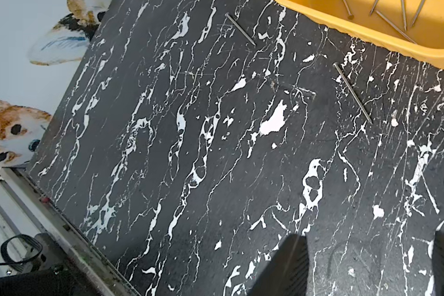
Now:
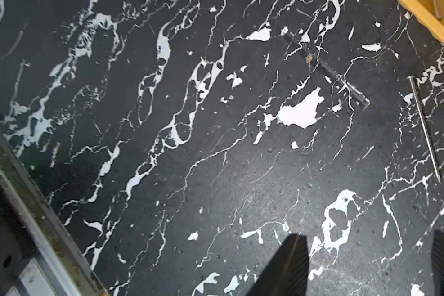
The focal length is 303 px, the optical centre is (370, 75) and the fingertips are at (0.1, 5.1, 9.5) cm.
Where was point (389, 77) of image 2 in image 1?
[323, 72]
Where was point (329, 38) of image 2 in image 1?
[282, 65]
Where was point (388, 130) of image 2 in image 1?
[331, 106]
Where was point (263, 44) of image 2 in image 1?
[242, 89]
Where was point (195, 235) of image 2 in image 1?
[219, 243]
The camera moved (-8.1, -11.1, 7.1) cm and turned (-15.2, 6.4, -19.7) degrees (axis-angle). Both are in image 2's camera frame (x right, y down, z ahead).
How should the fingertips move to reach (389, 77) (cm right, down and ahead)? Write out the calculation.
Match in image 1: (323, 72)
Lens distortion: small
Corrected for the turn = (323, 72) rotated by (15.2, -6.4, 19.7) degrees = (303, -33)
Parallax in y = -33 - 77 = -110 px
Pixels from centre = -33 - 75 = -108 px
Depth = (focal length * move down - pixels from centre * move ahead) / parallax = (303 * (-11.1) - (-108) * 7.1) / (-110) = (-3363.3 - (-766.8)) / (-110) = -2596.5 / (-110) = 23.6 cm
Right of the camera = (x - centre x) * depth / focal length = (389 - 370) * 23.6 / 303 = 1.5 cm
Down from the camera = (y - centre y) * depth / focal length = (77 - 75) * 23.6 / 303 = 0.2 cm
Offset = (right, down, depth) - fingertips = (1.5, 0.2, 23.6) - (0.1, 5.1, 9.5) = (1.4, -4.9, 14.1) cm
Between the fingers? no
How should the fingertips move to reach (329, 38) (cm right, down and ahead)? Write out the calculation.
Match in image 1: (282, 65)
Lens distortion: small
Corrected for the turn = (282, 65) rotated by (15.2, -6.4, 19.7) degrees = (262, -58)
Parallax in y = -58 - 38 = -96 px
Pixels from centre = -58 - 75 = -133 px
Depth = (focal length * move down - pixels from centre * move ahead) / parallax = (303 * (-11.1) - (-133) * 7.1) / (-96) = (-3363.3 - (-944.3)) / (-96) = -2419 / (-96) = 25.2 cm
Right of the camera: about -3.4 cm
Down from the camera: about -2.9 cm
Offset = (right, down, depth) - fingertips = (-3.4, -2.9, 25.2) - (0.1, 5.1, 9.5) = (-3.5, -8.0, 15.7) cm
Between the fingers? no
